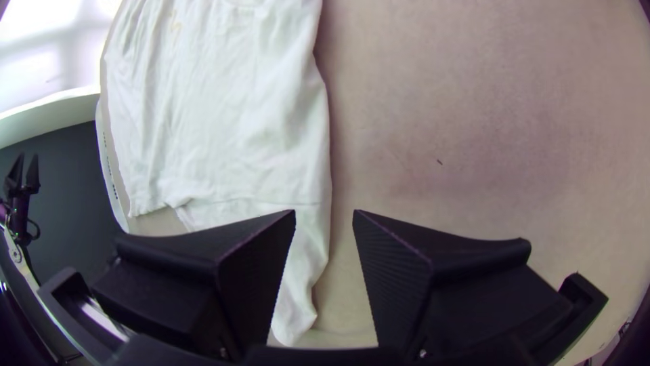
farther from camera: point (x=296, y=59) than point (x=135, y=135)? Answer yes or no.
No
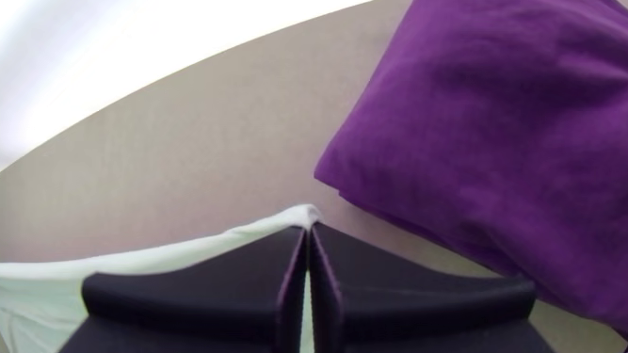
farther from camera: point (x=95, y=132) than point (x=250, y=317)? Answer yes or no.
Yes
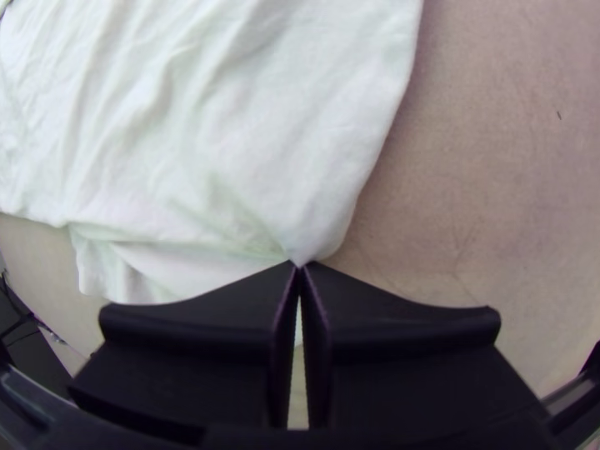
farther from camera: point (x=117, y=281) than point (x=385, y=171)? Answer yes or no.
Yes
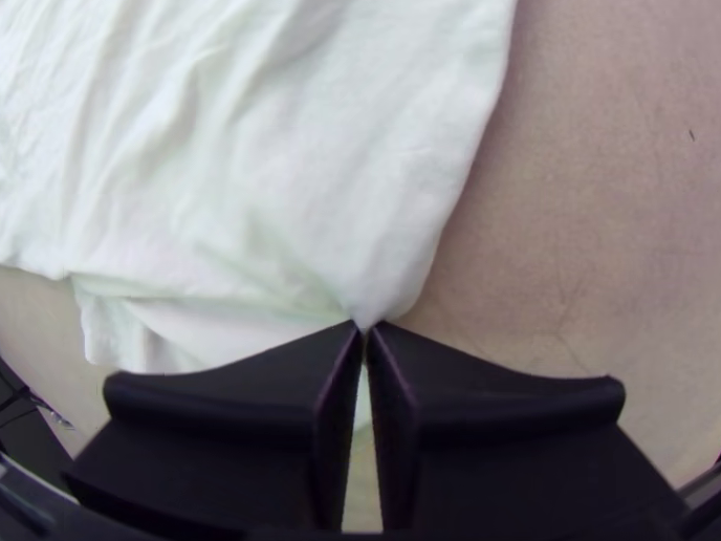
farther from camera: point (x=397, y=321) than point (x=468, y=181)? Answer yes or no.
Yes
